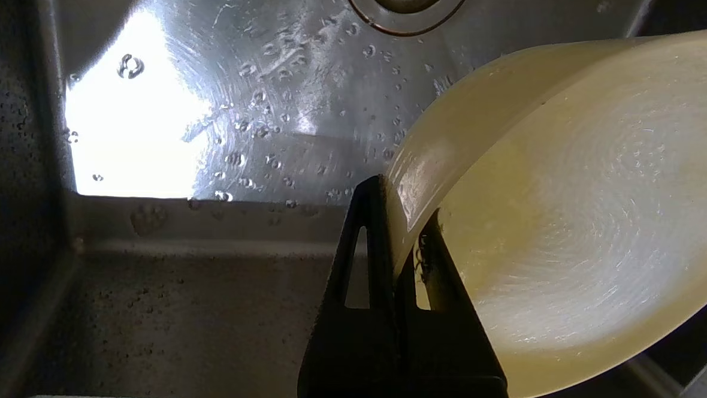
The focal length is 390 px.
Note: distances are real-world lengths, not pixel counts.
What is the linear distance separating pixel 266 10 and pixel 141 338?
0.260m

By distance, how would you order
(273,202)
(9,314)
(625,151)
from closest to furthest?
(625,151) < (9,314) < (273,202)

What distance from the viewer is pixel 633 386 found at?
35.5 centimetres

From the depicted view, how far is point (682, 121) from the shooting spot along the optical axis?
0.128m

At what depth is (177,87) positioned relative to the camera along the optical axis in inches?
11.76

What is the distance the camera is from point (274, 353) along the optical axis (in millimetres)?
292

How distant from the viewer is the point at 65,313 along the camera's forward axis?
276mm

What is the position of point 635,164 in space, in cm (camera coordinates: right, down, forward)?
(10.3, -1.3, 14.3)

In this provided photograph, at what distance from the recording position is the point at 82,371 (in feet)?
0.812

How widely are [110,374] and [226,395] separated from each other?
0.255 feet

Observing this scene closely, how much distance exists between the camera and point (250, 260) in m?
0.356

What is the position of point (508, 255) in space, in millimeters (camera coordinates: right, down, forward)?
(65, 24, 163)

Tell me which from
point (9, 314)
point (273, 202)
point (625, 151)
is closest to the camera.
point (625, 151)

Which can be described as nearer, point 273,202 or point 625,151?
point 625,151

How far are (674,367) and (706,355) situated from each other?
0.101ft

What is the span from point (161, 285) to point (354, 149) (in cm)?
20.3

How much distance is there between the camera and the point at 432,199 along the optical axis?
94mm

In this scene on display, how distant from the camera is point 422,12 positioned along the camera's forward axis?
1.045 feet

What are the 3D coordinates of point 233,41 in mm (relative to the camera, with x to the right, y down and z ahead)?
(-91, -120, 296)

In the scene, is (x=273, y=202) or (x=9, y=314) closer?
(x=9, y=314)

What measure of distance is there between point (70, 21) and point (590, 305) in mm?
350

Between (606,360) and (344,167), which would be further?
(344,167)

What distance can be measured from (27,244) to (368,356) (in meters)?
0.300
